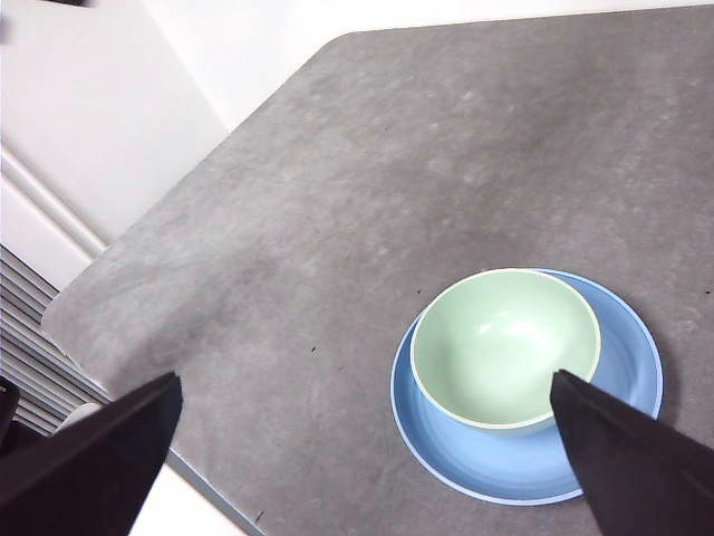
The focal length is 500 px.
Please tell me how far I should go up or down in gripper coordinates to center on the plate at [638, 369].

down by 12.9cm

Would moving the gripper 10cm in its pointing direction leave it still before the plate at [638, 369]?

yes

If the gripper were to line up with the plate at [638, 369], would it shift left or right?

right

